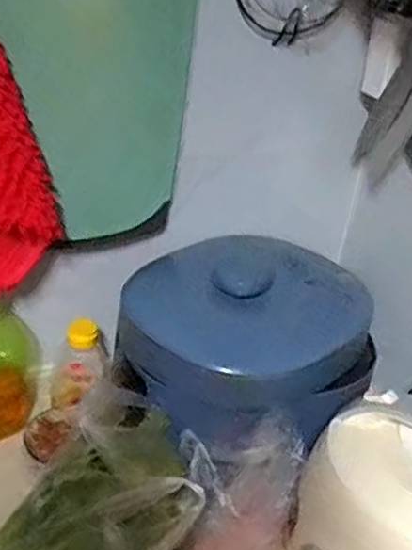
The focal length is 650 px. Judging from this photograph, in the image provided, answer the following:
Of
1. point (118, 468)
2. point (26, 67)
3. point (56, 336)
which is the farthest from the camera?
point (56, 336)

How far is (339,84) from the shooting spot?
878mm

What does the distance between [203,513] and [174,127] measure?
17.78 inches

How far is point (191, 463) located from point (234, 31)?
0.503 meters

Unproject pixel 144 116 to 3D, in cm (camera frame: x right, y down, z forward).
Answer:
(-7.6, -19.5, 79.1)

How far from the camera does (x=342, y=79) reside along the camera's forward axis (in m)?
0.875

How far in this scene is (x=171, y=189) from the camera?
84.9 cm

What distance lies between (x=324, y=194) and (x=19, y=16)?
19.47 inches

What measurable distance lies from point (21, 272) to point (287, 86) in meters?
0.420

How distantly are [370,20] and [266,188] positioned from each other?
256 mm

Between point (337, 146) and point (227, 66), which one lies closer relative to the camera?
point (227, 66)

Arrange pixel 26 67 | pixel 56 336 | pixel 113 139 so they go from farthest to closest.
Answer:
pixel 56 336 → pixel 113 139 → pixel 26 67

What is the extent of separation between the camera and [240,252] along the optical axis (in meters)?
0.830

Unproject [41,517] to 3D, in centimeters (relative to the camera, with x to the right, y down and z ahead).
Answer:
(-16.1, 23.6, 64.1)

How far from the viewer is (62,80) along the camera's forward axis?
0.714m

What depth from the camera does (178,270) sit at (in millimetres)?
814

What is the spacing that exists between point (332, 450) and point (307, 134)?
1.449ft

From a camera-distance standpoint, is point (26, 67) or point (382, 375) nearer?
point (26, 67)

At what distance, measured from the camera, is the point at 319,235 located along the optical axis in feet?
3.238

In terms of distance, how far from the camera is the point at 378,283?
96.9cm

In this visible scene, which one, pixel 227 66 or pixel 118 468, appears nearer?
pixel 118 468

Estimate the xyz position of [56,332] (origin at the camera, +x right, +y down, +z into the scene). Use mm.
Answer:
(-200, 77, 871)

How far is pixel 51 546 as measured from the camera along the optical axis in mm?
644
